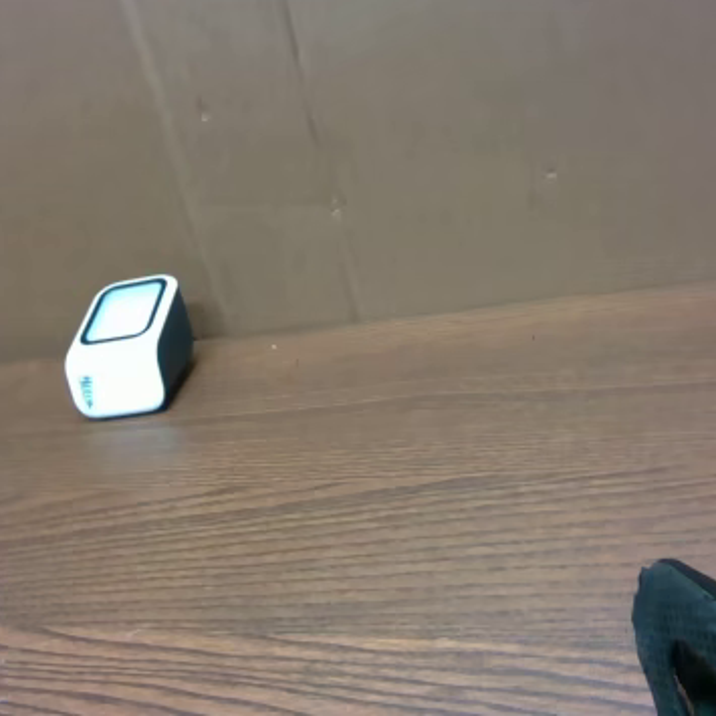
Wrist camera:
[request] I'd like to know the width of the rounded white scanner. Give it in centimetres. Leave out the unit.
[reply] 12.3
